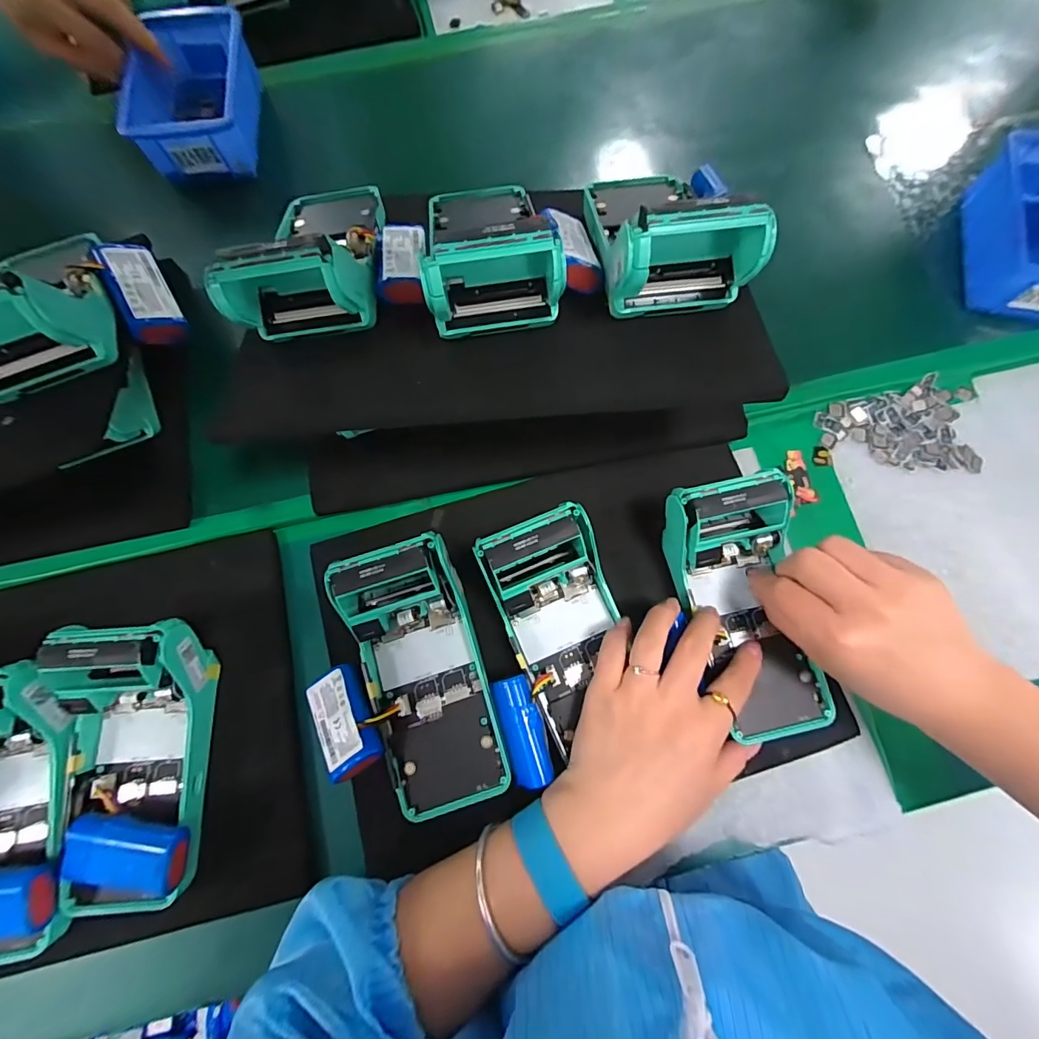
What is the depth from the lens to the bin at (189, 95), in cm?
43.6
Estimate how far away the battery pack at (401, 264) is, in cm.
32.1
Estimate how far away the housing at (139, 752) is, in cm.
29.3
